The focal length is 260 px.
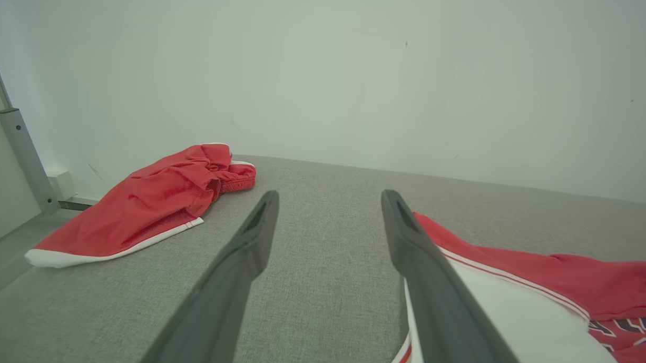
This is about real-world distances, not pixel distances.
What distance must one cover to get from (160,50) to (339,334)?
721 mm

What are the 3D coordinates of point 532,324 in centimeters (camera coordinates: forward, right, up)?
(20.0, 17.6, -12.1)

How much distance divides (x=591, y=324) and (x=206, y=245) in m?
0.388

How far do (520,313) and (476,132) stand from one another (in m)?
0.526

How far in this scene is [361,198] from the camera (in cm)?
38.8

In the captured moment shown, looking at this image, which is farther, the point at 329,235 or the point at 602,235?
the point at 602,235

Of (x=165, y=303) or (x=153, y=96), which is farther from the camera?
(x=153, y=96)

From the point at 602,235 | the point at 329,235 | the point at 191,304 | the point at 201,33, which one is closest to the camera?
the point at 191,304

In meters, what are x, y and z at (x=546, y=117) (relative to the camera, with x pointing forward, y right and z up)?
(0.599, 0.541, 0.155)

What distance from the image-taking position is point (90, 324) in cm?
20.3

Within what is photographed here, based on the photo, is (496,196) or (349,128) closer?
(496,196)

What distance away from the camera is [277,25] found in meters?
0.574

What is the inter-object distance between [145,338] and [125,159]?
0.716 meters

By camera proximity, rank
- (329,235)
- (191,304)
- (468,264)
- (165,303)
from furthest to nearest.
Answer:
(329,235)
(468,264)
(165,303)
(191,304)

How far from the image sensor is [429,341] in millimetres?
63

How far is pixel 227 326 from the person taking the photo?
0.064 metres

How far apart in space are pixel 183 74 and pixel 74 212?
0.552 m

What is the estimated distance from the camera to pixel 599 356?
17.6cm

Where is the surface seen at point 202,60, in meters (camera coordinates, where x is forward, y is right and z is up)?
(0.615, -0.287, 0.288)

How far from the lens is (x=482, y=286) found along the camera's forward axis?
0.757ft

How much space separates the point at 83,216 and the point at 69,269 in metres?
0.075

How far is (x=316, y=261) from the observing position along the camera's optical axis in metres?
0.270

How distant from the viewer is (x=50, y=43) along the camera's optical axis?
0.623m
